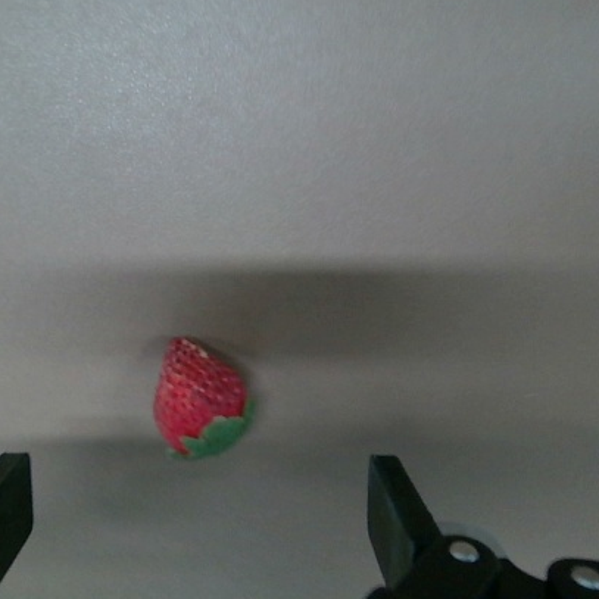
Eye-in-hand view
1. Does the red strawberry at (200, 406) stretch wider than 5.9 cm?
no
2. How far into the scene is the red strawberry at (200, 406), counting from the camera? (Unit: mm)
170
